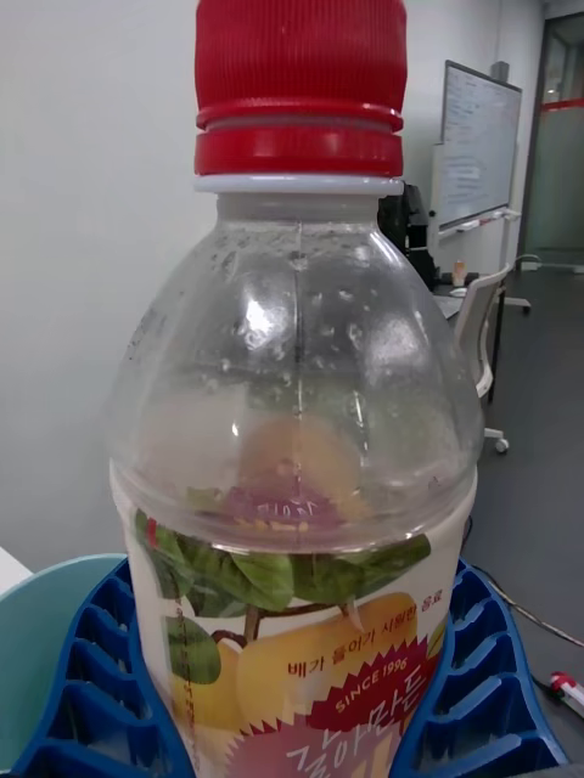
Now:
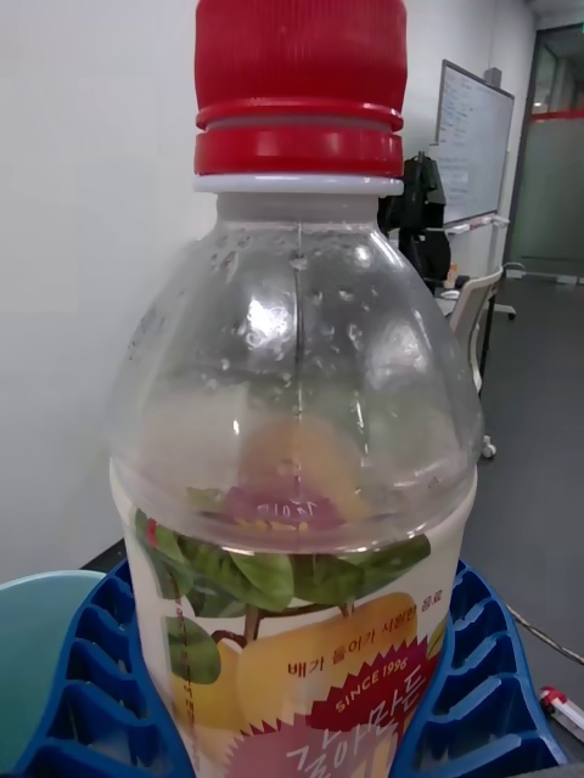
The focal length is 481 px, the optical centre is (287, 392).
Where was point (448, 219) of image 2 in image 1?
[456, 216]
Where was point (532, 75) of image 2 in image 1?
[541, 65]
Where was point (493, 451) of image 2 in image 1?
[506, 446]
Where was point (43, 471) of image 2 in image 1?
[71, 474]
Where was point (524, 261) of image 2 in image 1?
[540, 253]
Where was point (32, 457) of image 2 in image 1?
[60, 462]
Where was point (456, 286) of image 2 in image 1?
[465, 283]
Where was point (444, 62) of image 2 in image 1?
[447, 62]
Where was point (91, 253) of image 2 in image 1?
[110, 269]
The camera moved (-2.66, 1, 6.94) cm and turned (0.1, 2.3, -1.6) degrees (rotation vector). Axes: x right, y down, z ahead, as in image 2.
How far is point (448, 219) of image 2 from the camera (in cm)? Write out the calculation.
In image 1: (456, 216)
Lens distortion: small
Corrected for the turn = (456, 216) rotated by (-0.1, -2.3, 1.6) degrees = (439, 224)
Disparity in x = 439 - 448 = -9 px, too small to triangulate
Depth ~ 318.8 cm
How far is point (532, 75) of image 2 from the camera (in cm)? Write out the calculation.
In image 1: (541, 65)
Lens distortion: too large to triangulate
Depth ~ 535.5 cm
